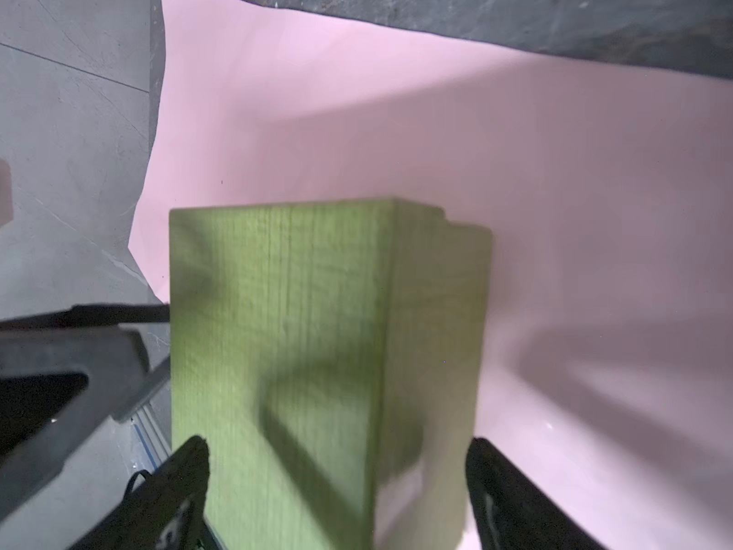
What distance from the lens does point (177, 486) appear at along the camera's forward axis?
2.85 inches

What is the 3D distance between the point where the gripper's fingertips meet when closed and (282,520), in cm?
3.0

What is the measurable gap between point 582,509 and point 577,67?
137 millimetres

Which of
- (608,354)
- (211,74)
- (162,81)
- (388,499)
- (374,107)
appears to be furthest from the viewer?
(162,81)

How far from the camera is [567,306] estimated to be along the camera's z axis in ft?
0.362

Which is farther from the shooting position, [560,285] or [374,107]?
[374,107]

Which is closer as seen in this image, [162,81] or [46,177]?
[162,81]

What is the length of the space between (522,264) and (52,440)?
0.516 feet

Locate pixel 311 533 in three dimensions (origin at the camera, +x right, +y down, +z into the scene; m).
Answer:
(-0.016, 0.071, 0.089)

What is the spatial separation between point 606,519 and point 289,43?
0.258 metres

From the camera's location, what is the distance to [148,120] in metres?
0.370

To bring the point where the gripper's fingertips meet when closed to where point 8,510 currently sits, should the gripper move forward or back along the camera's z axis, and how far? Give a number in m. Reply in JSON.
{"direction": "back", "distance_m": 0.020}

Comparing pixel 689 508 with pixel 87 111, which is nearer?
pixel 689 508

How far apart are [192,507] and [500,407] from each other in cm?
11.0

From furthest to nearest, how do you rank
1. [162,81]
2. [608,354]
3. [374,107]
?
1. [162,81]
2. [374,107]
3. [608,354]

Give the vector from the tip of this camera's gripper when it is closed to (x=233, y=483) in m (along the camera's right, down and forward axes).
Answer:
(-0.043, 0.026, 0.022)

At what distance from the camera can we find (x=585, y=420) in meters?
0.109

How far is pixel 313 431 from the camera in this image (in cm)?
8.6

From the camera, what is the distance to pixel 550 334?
114mm

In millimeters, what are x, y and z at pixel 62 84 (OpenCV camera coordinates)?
(-392, -230, 363)

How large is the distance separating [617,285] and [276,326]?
0.106 metres

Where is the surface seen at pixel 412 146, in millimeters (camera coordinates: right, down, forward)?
(20, -54, 142)

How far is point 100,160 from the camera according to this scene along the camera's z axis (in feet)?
1.339

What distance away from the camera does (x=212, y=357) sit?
121mm

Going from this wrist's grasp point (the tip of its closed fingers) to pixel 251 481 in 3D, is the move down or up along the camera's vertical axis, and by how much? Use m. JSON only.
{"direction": "down", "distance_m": 0.019}

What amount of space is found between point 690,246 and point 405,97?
0.110 m

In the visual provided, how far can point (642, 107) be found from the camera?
3.80 inches
